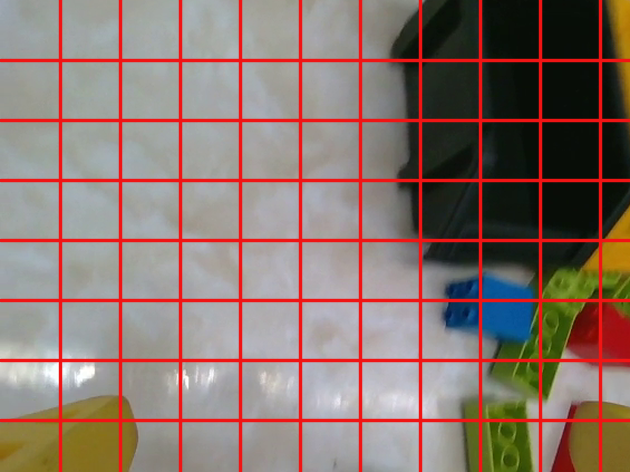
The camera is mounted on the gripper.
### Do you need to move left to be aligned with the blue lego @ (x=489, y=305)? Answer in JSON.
{"estimate": false}

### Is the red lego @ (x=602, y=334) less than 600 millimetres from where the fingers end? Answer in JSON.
{"estimate": true}

